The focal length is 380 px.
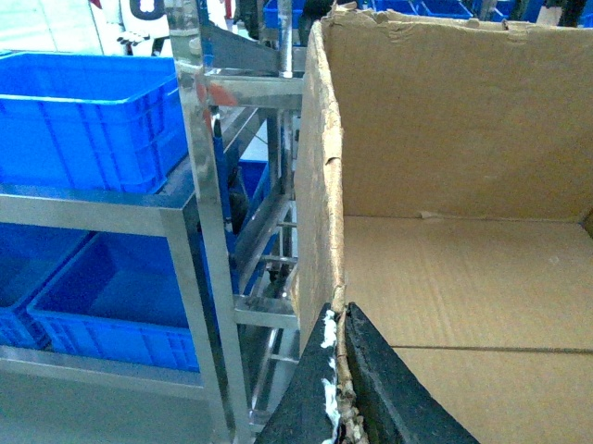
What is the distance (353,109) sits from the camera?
290 mm

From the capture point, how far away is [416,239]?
366mm

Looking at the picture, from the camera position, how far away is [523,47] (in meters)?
0.26

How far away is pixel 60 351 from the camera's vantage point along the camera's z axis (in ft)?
3.07

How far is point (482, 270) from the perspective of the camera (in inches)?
13.60

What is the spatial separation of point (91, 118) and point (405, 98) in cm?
49.7

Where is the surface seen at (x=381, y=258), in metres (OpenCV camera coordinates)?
(0.070, 0.026, 0.346)

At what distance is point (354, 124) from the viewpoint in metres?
0.30

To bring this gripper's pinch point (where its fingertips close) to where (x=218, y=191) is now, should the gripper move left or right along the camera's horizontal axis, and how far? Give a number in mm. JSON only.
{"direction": "left", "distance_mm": 138}

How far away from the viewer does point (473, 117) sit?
30.1cm

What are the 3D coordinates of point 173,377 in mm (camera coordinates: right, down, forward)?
(-318, 358, 901)

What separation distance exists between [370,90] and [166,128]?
1.647 ft

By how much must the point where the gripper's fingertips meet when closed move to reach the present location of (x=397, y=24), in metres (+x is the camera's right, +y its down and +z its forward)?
(0.053, -0.161, 0.149)

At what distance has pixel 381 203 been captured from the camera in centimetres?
36.9

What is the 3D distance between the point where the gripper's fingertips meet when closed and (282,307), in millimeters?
623

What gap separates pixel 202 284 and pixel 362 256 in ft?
1.42

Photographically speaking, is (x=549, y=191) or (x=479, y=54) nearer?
(x=479, y=54)

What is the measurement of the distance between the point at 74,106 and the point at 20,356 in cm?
70.9

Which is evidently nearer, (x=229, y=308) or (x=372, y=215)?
(x=372, y=215)

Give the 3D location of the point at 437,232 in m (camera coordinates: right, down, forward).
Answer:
(0.132, 0.002, 0.373)

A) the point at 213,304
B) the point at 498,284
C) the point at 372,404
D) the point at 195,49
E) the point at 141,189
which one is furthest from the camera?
the point at 213,304

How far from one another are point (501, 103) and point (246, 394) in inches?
31.71

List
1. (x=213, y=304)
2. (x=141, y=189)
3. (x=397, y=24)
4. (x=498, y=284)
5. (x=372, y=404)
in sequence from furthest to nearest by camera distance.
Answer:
(x=213, y=304), (x=141, y=189), (x=498, y=284), (x=397, y=24), (x=372, y=404)

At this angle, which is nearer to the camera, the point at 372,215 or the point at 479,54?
the point at 479,54

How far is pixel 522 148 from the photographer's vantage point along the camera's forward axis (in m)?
0.33

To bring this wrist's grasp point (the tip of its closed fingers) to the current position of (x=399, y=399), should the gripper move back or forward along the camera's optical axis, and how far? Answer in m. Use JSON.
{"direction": "back", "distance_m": 0.034}

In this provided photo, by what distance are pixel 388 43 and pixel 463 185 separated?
161 mm
